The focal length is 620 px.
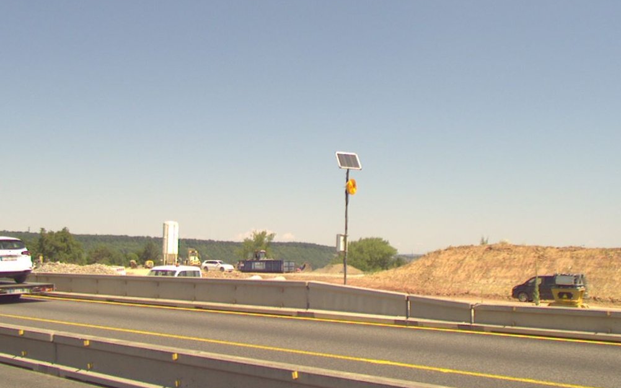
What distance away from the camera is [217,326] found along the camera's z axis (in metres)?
11.9

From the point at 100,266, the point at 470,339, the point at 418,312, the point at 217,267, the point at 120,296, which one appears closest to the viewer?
the point at 470,339

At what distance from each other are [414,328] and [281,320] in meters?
3.00

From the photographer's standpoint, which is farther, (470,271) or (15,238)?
(470,271)

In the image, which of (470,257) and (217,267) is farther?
(217,267)

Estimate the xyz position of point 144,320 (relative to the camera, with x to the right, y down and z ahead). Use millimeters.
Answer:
(-3705, 2729, 13390)

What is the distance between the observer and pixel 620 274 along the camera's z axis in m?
50.1

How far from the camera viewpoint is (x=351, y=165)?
46.8 ft

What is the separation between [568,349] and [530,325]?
1.73 meters

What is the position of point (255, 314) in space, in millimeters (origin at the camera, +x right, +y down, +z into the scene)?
(-1309, 2785, 14533)

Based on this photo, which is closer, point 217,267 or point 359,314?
point 359,314

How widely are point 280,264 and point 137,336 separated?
61.8m

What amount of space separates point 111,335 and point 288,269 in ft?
204

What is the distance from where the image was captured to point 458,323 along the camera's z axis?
454 inches

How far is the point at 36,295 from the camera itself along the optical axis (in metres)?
16.9

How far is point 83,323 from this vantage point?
40.9 feet

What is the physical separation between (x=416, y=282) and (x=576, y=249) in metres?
13.8

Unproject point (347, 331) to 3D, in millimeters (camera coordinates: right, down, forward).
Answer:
(672, 2449, 11247)

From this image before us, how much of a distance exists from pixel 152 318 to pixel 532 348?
8.09 metres

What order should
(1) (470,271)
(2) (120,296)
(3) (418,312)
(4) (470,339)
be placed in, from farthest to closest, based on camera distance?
(1) (470,271)
(2) (120,296)
(3) (418,312)
(4) (470,339)

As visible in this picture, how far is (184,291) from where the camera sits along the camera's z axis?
52.9 ft

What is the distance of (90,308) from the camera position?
16237 millimetres

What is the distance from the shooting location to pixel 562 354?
28.9 ft
